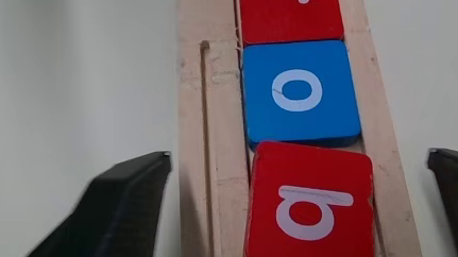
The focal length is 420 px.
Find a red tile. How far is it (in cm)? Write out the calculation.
Location: (310, 216)
Edges: (250, 202), (372, 216)
Size in pixels = sqrt((372 - 250)**2 + (216 - 202)**2) = 123 px
Actual size ~ 2.9 cm
Distance = focal length * actual size / size in pixels = 420 * 2.9 / 123 = 9.9 cm
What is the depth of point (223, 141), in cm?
11.5
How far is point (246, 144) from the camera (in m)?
0.115
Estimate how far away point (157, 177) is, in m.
0.088
